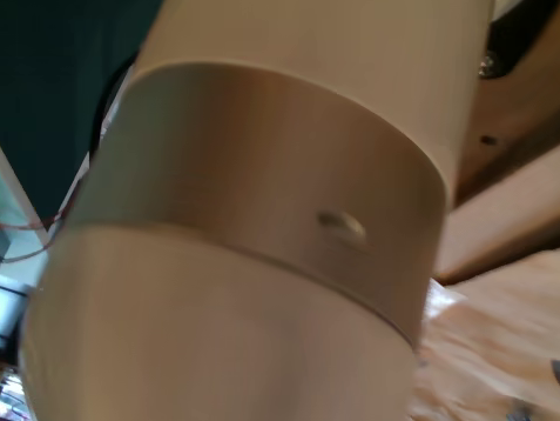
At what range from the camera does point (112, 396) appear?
12.5 cm

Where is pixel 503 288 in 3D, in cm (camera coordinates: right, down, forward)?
(12.0, 4.2, 38.1)

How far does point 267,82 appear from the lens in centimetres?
15.2

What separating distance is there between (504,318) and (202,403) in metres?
0.323

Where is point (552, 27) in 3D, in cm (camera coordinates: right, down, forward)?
(10.4, -7.0, 27.6)

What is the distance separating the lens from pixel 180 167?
5.69 inches

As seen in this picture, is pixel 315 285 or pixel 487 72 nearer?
pixel 315 285

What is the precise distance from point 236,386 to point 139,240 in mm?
34

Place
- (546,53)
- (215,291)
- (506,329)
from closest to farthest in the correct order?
(215,291) < (546,53) < (506,329)

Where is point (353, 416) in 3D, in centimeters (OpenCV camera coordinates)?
(1.4, 3.9, 13.5)

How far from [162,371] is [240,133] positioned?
0.050 m

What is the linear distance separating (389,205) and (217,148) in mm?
38

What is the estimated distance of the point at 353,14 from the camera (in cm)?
16.2

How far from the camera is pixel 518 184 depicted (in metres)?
0.327

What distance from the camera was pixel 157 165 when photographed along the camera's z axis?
0.147 metres

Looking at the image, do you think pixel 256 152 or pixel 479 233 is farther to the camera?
pixel 479 233

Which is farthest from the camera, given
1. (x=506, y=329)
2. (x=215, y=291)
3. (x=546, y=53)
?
(x=506, y=329)

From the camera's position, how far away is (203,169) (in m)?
0.143

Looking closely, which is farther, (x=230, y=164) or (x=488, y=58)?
(x=488, y=58)

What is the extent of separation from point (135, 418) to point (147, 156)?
54 millimetres

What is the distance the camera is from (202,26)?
165 mm

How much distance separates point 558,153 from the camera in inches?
11.89

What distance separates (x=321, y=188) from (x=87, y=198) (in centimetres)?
5.1
